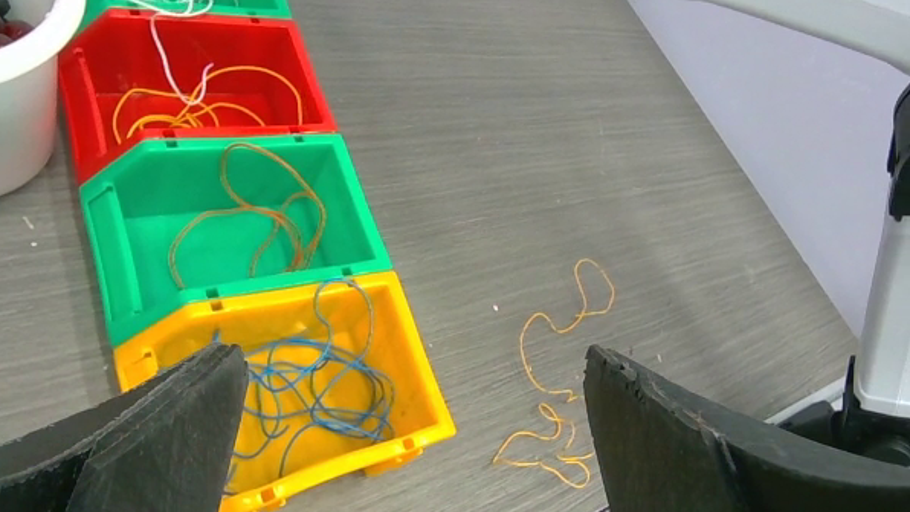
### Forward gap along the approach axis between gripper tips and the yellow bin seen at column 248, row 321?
Around 0.139 m forward.

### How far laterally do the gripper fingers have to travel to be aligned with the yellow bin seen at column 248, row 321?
Around 0.106 m left.

